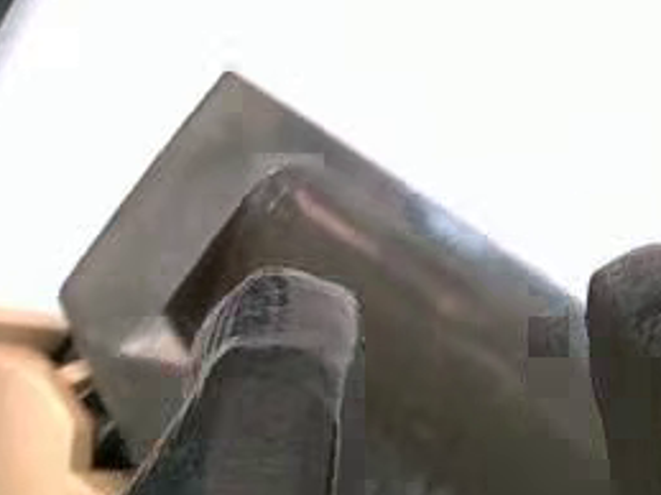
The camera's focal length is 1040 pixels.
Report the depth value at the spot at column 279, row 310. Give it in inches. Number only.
3.4

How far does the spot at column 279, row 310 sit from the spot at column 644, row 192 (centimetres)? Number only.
47.6

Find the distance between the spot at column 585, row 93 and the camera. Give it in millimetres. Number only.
557

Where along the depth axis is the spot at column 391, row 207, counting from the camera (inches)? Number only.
16.3

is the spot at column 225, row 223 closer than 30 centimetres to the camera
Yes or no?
No

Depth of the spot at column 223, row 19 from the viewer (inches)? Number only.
26.9

